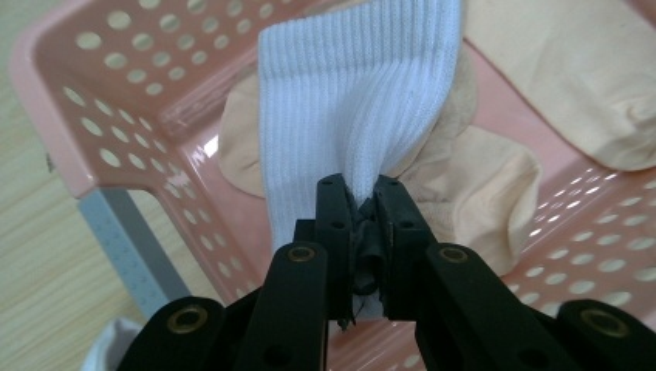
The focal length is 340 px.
**What depth does the camera see the beige socks near [481, 192] at?**
18.3 centimetres

**Checking: how far is the surface at [158, 50] from my camera right now?**
16.2 centimetres

**What is the Euclidean distance between the beige socks near [481, 192] and the surface at [588, 93]?**
8.5 centimetres

